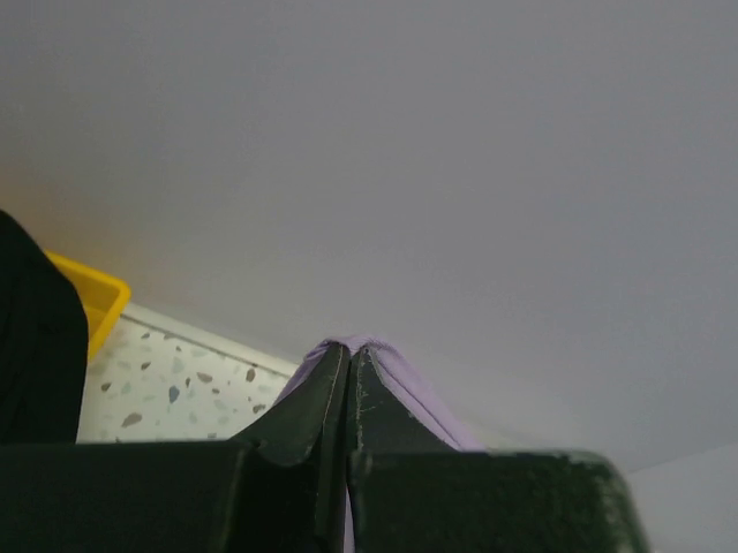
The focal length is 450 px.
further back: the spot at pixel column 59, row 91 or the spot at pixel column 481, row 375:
The spot at pixel column 481, row 375.
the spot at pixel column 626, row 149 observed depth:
38.0 centimetres.
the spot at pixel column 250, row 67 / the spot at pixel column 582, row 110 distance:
26.7 centimetres.
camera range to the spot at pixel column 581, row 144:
38.0 centimetres.
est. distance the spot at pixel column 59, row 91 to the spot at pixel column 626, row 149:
48.5 centimetres.
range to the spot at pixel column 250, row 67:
35.1 centimetres.
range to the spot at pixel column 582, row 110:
35.8 centimetres.
